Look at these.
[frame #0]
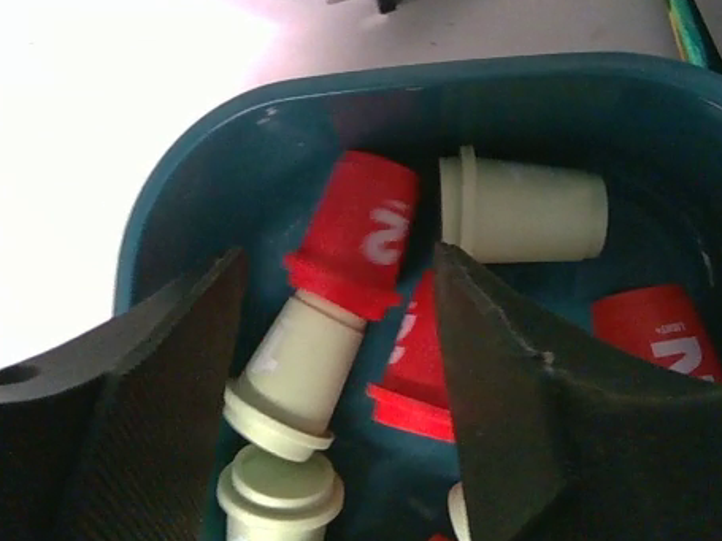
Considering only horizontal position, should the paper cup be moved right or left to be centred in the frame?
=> left
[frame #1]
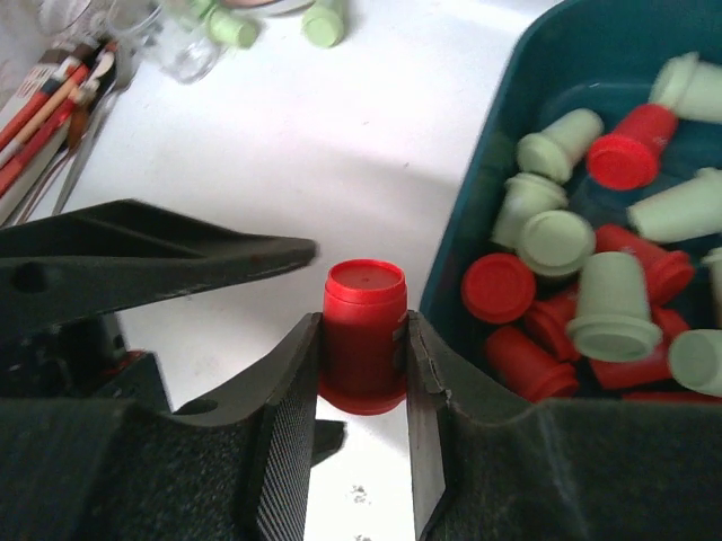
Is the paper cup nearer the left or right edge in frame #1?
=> right
